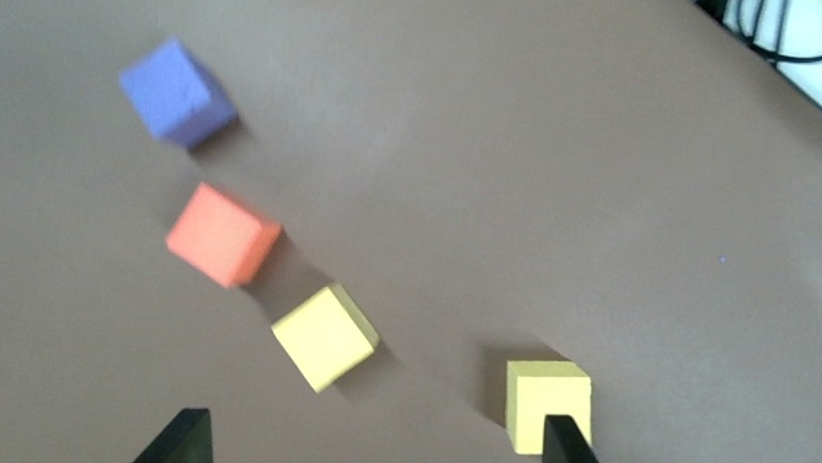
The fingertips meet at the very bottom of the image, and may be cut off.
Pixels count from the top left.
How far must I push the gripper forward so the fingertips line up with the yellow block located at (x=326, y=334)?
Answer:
29.2 centimetres
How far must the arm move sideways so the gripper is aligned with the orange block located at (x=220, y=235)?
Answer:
Left: 14.9 centimetres
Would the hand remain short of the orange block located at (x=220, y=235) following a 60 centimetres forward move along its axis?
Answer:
No
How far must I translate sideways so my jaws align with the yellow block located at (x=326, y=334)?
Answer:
Left: 6.1 centimetres
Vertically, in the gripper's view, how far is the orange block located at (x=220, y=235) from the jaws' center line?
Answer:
Up: 3.2 centimetres
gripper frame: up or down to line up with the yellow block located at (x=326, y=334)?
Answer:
Down
